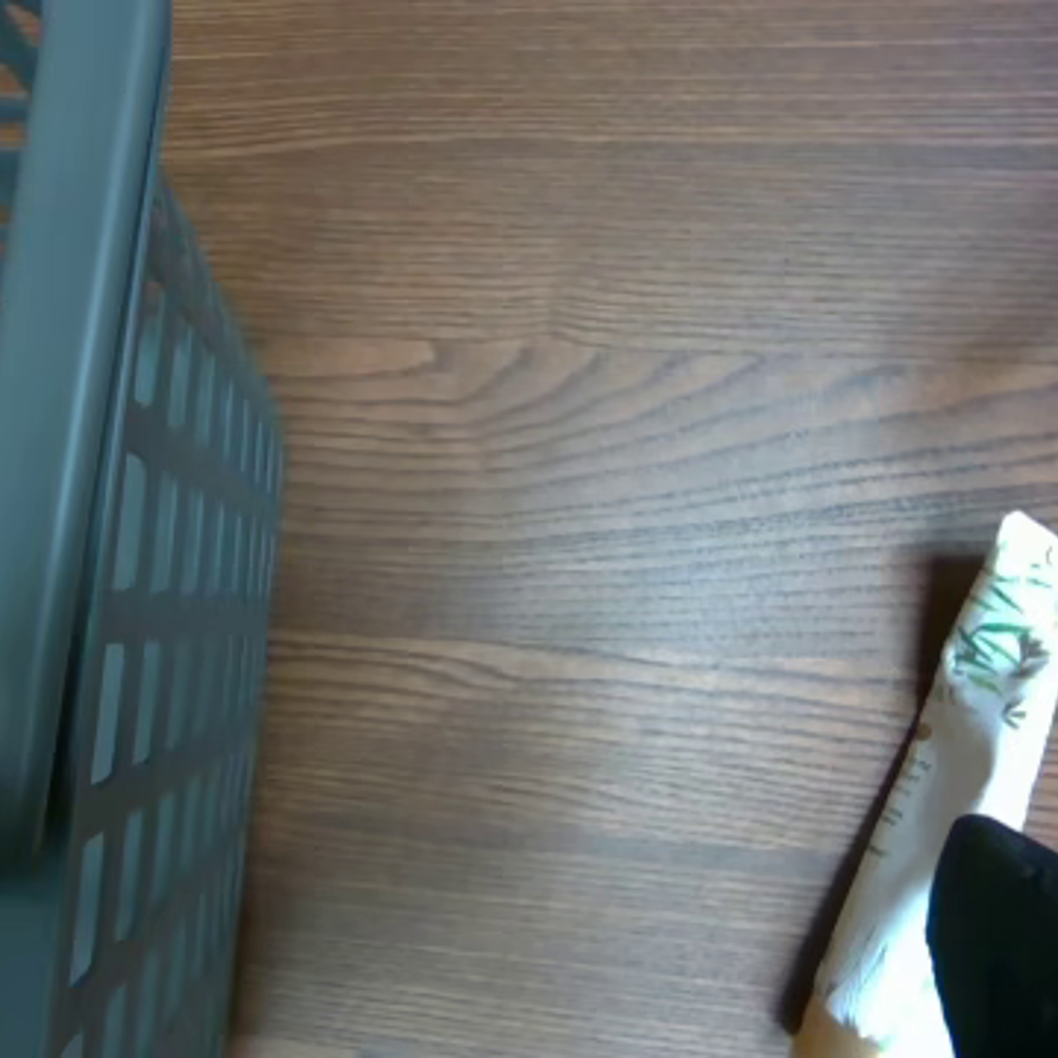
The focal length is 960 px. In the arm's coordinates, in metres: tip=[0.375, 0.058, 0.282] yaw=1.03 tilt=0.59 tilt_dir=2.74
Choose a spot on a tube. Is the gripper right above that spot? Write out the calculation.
Tube: at (974, 762)
Where the gripper would land: (478, 707)
Gap right in the image ≈ 0.176 m
Gap up in the image ≈ -0.017 m
Image right, in the arm's axes = (cos(yaw), sin(yaw)) = (cos(1.03), sin(1.03)) = (0.515, 0.857)
Image up, in the arm's axes = (-sin(yaw), cos(yaw)) = (-0.857, 0.515)
Move = gap right × image right + gap up × image up = 0.176 × (0.515, 0.857) + (-0.017) × (-0.857, 0.515) = (0.105, 0.142) m
New position = tip + move = (0.375, 0.058) + (0.105, 0.142) = (0.480, 0.200) m
Distance to move = √(0.105² + 0.142²) = 0.177 m
Lined up (within 0.02 m)? 0.177 ≥ 0.02, so no
